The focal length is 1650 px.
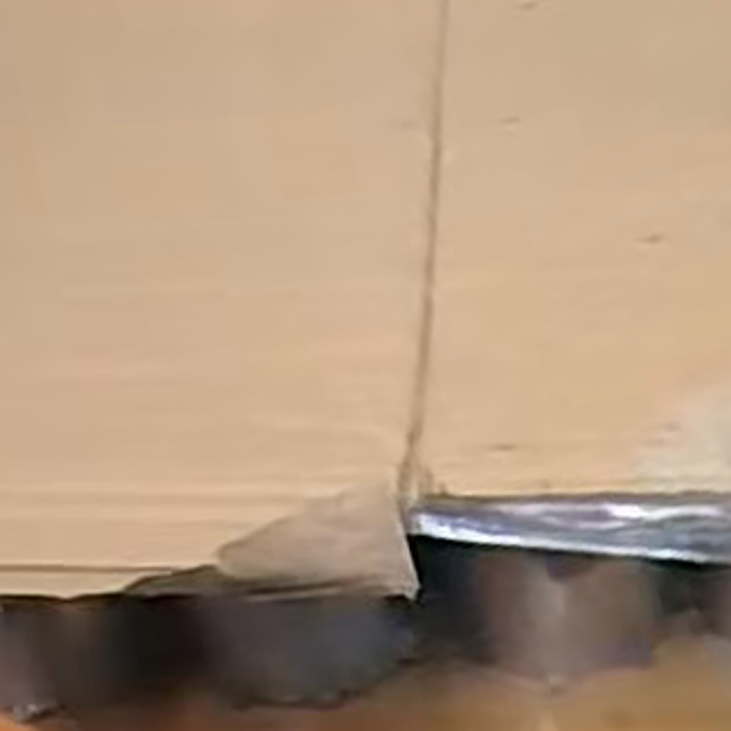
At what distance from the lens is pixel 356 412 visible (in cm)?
52.9

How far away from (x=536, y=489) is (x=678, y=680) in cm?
14.6

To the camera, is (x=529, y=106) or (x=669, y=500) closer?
(x=669, y=500)

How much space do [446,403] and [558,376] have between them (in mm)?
38

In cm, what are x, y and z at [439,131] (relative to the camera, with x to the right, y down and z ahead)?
(3.0, -9.5, 66.7)

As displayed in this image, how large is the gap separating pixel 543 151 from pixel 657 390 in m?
0.150

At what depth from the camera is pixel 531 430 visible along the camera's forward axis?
0.517 metres

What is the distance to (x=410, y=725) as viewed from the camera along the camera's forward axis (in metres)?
0.594

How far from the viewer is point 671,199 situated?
0.606 metres

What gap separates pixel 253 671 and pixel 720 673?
0.171m

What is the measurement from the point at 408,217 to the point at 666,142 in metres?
0.110

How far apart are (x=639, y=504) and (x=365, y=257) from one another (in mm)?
162

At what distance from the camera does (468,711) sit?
59.5cm

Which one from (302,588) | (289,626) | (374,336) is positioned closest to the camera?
(302,588)

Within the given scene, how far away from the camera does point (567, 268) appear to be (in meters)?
0.591

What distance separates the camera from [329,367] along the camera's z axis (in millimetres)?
551

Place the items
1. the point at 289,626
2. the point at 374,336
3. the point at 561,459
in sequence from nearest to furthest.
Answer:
the point at 561,459
the point at 374,336
the point at 289,626

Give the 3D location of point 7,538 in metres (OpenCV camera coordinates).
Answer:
(-0.105, 0.051, 0.488)

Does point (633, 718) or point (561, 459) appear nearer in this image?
point (561, 459)

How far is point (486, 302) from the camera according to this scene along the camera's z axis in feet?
1.921

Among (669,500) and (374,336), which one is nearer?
(669,500)

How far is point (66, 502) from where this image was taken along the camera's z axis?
503 millimetres

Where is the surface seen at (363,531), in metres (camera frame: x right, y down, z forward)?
(-0.001, 0.045, 0.449)
